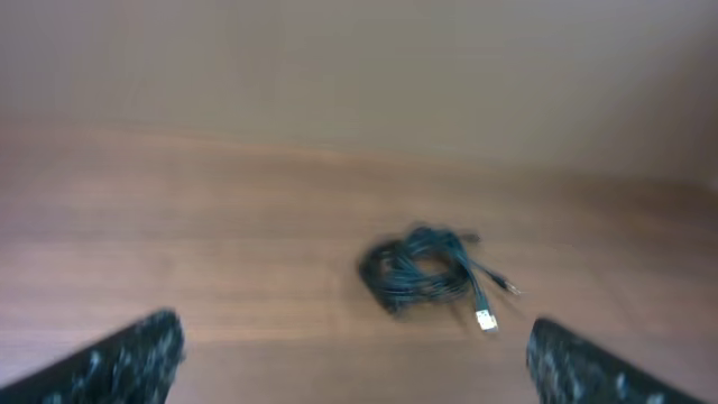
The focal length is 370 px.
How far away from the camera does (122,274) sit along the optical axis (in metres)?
0.349

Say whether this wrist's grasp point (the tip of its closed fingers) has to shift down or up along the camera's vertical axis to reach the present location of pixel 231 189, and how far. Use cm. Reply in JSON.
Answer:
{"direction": "up", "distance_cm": 5.2}

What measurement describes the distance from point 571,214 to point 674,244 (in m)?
0.175

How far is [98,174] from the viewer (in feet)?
1.520

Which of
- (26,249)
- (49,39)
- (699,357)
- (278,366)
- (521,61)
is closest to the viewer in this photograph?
(278,366)

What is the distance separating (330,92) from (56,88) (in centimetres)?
39.7

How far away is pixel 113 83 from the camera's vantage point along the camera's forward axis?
53.0 centimetres

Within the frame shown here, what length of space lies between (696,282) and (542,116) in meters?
0.350

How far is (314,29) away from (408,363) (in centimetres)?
46.1

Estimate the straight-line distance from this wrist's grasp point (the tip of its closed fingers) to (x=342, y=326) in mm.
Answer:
270

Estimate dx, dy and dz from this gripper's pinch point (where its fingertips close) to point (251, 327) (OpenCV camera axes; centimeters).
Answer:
(-9.8, 8.0, 23.6)

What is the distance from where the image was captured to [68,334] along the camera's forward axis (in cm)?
29.2

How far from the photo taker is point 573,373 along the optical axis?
0.077m

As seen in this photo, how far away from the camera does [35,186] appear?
1.386ft

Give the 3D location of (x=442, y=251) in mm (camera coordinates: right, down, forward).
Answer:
(99, 59, 435)

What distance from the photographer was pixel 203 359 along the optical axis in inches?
11.71

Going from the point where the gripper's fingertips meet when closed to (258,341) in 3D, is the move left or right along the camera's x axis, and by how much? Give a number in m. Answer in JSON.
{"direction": "left", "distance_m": 0.088}

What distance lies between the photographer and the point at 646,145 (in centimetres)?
75.6

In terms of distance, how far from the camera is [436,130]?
2.165ft

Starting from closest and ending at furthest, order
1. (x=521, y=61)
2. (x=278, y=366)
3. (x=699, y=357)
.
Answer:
(x=278, y=366) < (x=699, y=357) < (x=521, y=61)

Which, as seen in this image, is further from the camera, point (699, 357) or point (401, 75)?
point (401, 75)

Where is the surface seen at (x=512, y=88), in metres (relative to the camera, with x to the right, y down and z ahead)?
(0.267, -0.201, 0.634)

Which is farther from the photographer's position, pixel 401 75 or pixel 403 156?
pixel 403 156

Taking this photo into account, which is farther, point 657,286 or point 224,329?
point 657,286

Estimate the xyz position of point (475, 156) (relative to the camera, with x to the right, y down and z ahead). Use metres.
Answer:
(0.224, -0.090, 0.706)

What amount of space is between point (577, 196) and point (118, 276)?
724 millimetres

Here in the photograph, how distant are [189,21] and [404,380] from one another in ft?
1.722
